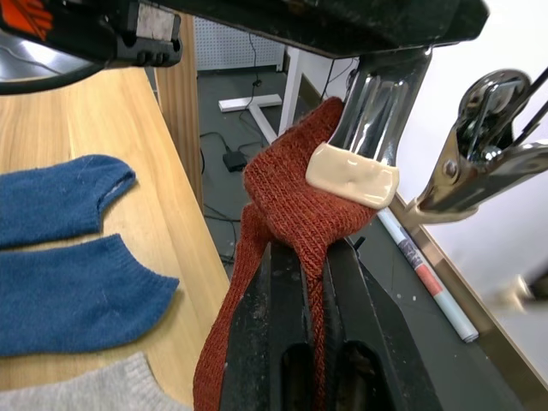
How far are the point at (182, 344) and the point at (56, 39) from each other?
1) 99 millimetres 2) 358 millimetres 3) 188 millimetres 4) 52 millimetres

3

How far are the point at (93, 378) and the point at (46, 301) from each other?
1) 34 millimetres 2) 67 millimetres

2

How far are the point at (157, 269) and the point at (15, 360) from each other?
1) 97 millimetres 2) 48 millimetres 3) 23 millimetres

1

